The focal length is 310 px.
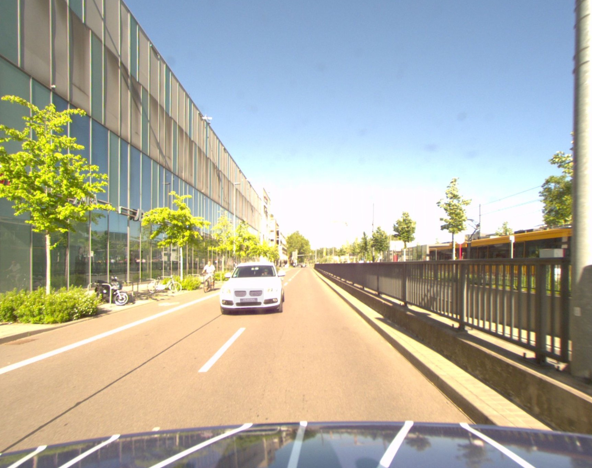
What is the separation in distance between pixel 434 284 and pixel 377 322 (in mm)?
2801

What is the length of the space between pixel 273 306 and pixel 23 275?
10794mm

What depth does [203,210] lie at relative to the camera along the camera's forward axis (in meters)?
34.5

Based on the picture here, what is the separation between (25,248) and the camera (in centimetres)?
1290

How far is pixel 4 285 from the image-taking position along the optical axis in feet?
39.1

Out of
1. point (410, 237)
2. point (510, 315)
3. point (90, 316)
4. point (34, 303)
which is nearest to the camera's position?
point (510, 315)

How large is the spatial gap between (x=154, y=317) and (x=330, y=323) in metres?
5.97

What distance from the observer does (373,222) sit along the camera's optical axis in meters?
44.5

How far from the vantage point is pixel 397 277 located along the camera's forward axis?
7142 millimetres

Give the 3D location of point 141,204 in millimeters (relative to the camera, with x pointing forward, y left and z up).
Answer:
(22023, 10471, 1907)

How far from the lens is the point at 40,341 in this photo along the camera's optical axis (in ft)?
24.3

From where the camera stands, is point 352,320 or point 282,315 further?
point 282,315

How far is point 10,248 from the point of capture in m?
12.3

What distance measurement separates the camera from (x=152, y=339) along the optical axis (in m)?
7.15

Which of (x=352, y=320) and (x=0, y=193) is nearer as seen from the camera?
(x=352, y=320)

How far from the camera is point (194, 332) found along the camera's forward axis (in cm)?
782

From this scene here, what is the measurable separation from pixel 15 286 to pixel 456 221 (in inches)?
866

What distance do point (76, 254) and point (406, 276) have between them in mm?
17708

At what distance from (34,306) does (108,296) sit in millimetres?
3351

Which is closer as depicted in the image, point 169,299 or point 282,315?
point 282,315

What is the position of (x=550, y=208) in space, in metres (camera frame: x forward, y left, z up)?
(60.84, -50.17, 4.91)

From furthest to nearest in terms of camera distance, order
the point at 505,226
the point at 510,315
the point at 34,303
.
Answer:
the point at 505,226, the point at 34,303, the point at 510,315

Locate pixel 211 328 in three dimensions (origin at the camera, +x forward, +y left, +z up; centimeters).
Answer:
(820, 224, -252)
